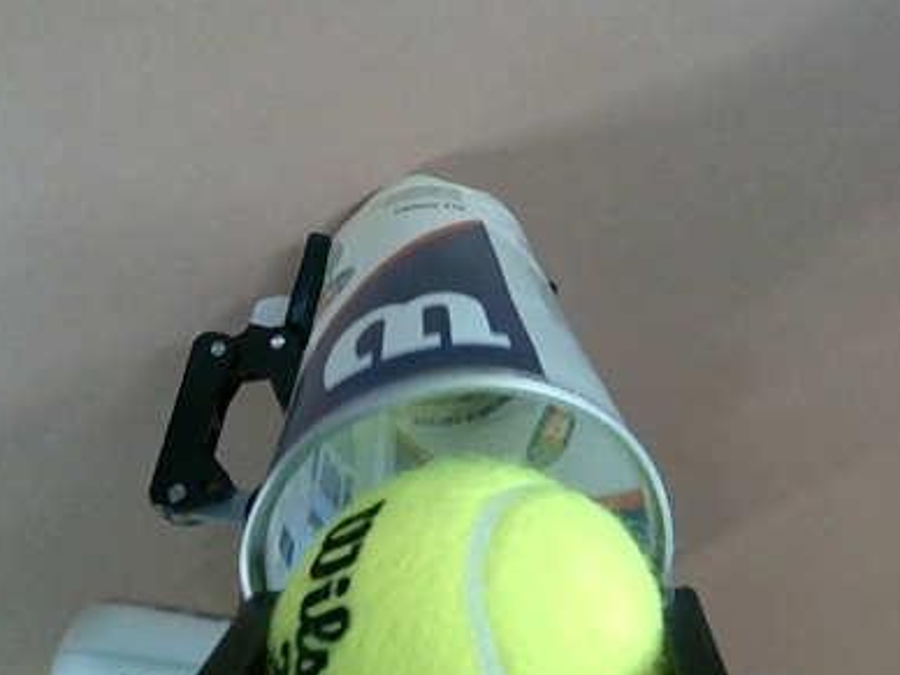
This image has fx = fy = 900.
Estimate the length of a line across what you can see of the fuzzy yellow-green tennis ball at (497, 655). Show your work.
True span: about 5.6 cm
Endpoints: (272, 655), (662, 655)
Span in the image = 662 - 272 = 390 px
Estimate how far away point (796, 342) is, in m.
0.39
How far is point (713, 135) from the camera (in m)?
0.36
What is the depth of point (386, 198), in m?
0.32
